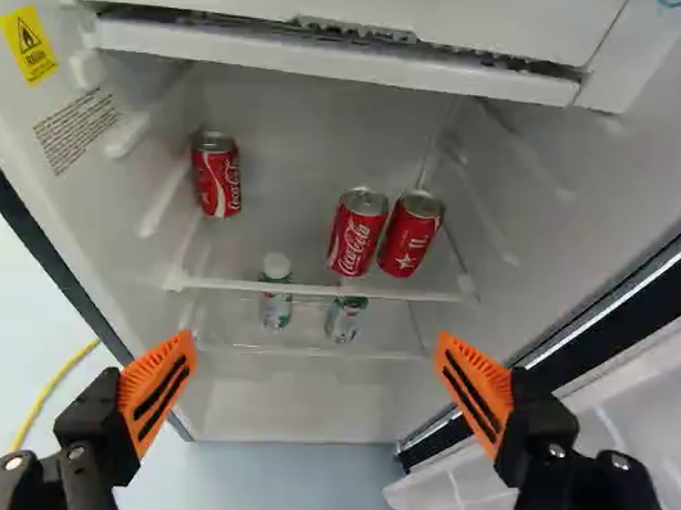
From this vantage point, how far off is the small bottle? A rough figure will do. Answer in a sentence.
The depth is 509mm.
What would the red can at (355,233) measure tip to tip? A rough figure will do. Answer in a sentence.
I'd guess 111mm.
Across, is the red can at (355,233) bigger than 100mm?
No
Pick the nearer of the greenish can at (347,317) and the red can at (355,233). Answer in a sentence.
I'd say the red can.
